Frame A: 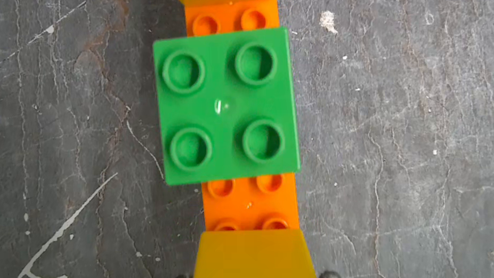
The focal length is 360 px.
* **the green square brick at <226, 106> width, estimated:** 1.4 inches
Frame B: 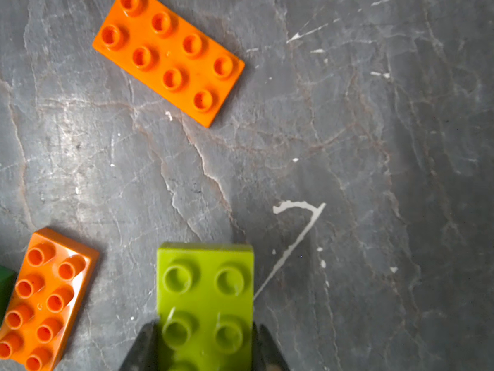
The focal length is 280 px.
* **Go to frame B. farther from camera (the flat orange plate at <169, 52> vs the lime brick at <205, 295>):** the flat orange plate
